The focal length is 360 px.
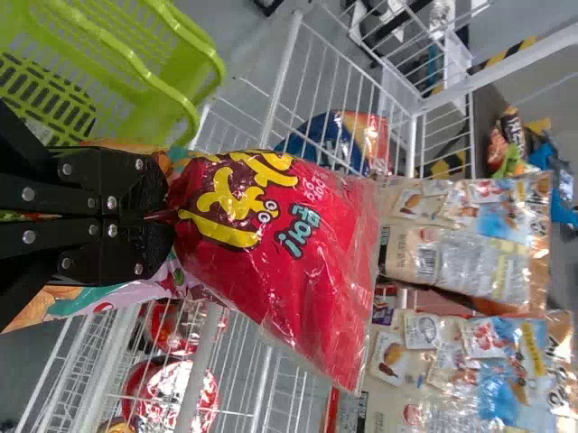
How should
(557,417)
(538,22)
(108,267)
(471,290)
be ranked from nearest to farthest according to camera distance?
(108,267), (557,417), (471,290), (538,22)

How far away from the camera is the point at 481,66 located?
2.157m

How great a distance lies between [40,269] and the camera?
0.107 m

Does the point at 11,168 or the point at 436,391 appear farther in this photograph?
the point at 436,391

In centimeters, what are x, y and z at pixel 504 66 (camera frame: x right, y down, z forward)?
(28.5, -20.1, 47.6)

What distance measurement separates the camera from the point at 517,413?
10.54 inches

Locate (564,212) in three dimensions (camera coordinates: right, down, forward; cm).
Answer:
(112.0, -0.8, 145.7)

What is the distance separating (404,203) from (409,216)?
0.77 inches

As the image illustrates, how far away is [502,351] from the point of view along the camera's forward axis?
0.953 feet

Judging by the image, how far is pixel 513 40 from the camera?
80.87 inches

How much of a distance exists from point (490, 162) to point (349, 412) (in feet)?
3.647

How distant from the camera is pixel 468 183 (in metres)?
0.383

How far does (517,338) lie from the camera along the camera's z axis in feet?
0.966

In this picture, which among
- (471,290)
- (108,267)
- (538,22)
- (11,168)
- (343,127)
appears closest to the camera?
(11,168)

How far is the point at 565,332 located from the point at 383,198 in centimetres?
20.6

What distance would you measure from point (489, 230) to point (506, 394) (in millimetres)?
148

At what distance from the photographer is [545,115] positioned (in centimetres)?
169.0

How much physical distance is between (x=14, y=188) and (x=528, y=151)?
1.762 meters

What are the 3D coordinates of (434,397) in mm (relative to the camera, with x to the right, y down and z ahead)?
(115, 149, 286)

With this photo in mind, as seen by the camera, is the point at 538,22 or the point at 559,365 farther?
the point at 538,22

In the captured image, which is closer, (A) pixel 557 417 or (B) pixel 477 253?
(A) pixel 557 417

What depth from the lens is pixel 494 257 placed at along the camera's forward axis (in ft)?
1.112

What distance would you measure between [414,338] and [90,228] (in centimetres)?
28.2
